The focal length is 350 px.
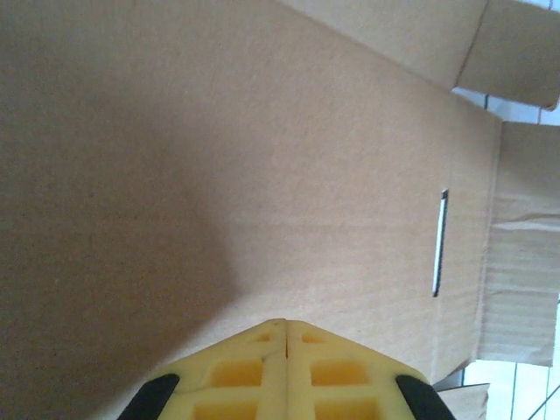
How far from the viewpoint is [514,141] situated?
229 millimetres

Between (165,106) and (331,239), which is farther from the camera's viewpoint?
(331,239)

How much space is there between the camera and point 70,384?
0.268ft

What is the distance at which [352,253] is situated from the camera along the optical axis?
0.142 metres

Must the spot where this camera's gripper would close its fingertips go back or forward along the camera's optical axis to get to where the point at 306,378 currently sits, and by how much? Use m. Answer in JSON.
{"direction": "back", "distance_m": 0.030}

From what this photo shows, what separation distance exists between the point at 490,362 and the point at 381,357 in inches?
9.07

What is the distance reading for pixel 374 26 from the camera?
5.48 inches

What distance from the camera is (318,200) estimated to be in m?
0.128

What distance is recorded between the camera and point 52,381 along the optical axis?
8.0 cm

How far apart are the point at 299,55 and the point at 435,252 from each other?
12.6 cm

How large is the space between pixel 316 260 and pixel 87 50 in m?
0.095

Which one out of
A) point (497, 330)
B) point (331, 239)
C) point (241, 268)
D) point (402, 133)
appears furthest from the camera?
point (497, 330)

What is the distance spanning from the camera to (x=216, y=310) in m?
0.105

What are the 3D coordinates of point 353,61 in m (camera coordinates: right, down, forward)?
(0.029, -0.058, 0.133)

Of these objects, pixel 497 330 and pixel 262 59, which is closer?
pixel 262 59

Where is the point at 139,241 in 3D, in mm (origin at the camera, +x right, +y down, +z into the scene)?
(-36, 8, 89)

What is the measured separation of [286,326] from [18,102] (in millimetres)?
77

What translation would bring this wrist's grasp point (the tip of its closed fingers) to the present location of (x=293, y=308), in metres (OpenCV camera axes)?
(0.004, 0.000, 0.031)

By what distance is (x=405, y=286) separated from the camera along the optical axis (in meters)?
0.168

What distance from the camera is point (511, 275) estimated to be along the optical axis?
23.3 cm

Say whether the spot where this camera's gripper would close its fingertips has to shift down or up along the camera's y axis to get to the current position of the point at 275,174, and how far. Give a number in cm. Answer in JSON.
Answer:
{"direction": "up", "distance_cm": 4.6}

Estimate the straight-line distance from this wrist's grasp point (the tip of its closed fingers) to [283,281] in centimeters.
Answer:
2.9

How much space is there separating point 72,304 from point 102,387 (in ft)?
0.077

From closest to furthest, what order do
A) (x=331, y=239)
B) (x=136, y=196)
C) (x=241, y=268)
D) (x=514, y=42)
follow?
(x=136, y=196), (x=241, y=268), (x=331, y=239), (x=514, y=42)

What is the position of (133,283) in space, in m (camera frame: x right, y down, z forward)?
(-0.037, 0.019, 0.089)

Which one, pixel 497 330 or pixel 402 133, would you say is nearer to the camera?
pixel 402 133

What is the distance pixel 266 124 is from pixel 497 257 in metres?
0.202
